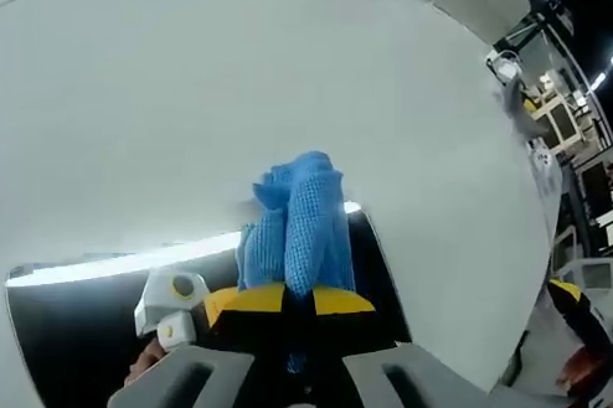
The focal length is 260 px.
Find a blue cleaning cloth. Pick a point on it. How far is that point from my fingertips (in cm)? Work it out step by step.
Where the fingertips would meet: at (286, 281), depth ≈ 12.4 cm
Blue cleaning cloth: at (297, 244), depth ≈ 11.8 cm
Forward = object depth - fingertip depth = 11.8 - 12.4 = -0.6 cm
Right of the fingertips ≈ 0.5 cm
Down from the fingertips ≈ -2.1 cm
Distance = √(forward² + right² + down²) = √((-0.6)² + 0.5² + (-2.1)²) = 2.2 cm
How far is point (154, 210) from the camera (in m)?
0.12
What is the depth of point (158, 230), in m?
0.12
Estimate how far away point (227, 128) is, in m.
0.16
